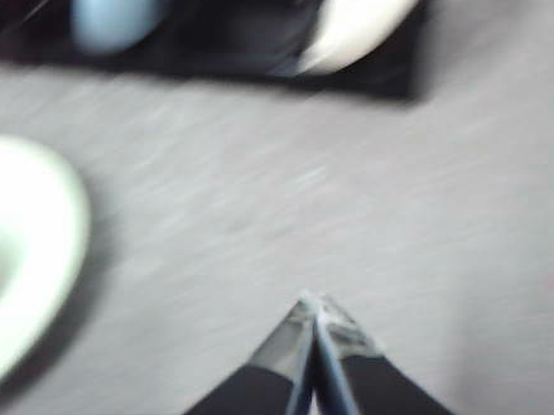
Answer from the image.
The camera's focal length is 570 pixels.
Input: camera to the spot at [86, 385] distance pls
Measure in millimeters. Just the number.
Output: 290
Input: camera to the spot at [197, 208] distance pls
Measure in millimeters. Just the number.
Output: 351
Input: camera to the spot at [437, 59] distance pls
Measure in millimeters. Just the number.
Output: 407
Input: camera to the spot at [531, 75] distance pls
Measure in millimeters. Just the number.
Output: 384
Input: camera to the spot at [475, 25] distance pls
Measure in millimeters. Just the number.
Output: 426
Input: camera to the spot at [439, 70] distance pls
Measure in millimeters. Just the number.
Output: 400
